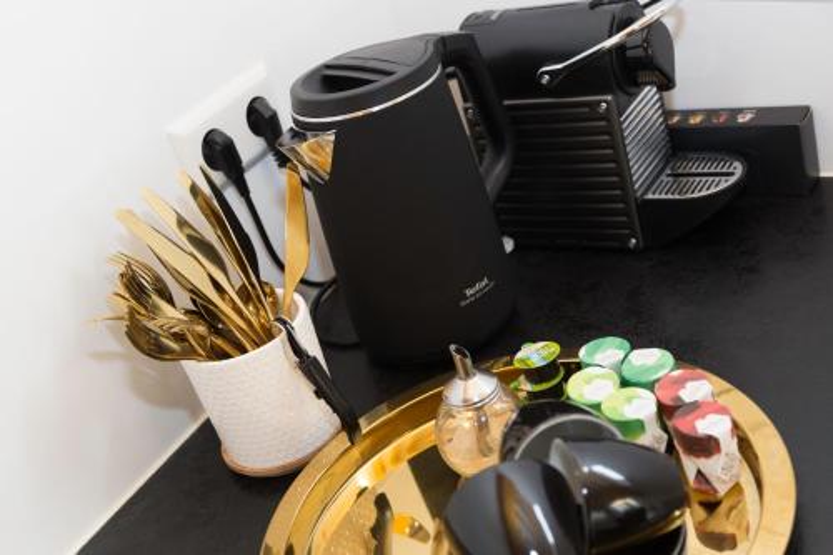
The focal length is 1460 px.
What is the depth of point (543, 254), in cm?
129.8
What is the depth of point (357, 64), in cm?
112.8
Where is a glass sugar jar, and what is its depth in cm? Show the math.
Location: (472, 417)
Edges: (467, 352), (468, 475)
Size in the image = √((468 - 467)² + (475 - 352)²) = 123 px
Real size ≈ 8.7 cm
Distance from the camera = focal length × real size / size in the image = 1460 × 8.7 / 123 = 103.3 cm
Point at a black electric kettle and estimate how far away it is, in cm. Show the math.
Location: (410, 194)
Edges: (387, 44), (433, 357)
Size in the image = √((433 - 387)² + (357 - 44)²) = 316 px
Real size ≈ 24.3 cm
Distance from the camera = focal length × real size / size in the image = 1460 × 24.3 / 316 = 112.3 cm
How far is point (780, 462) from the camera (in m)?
0.980
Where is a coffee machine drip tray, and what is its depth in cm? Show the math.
Location: (688, 194)
Edges: (642, 229), (737, 157)
Size in the image = √((737 - 642)² + (229 - 157)²) = 119 px
Real size ≈ 10.0 cm
Distance from the camera = focal length × real size / size in the image = 1460 × 10.0 / 119 = 122.7 cm
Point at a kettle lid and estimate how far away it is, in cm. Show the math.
Location: (365, 79)
Edges: (292, 105), (437, 54)
Size in the image = √((437 - 292)² + (105 - 54)²) = 154 px
Real size ≈ 11.6 cm
Distance from the camera = focal length × real size / size in the image = 1460 × 11.6 / 154 = 110.0 cm
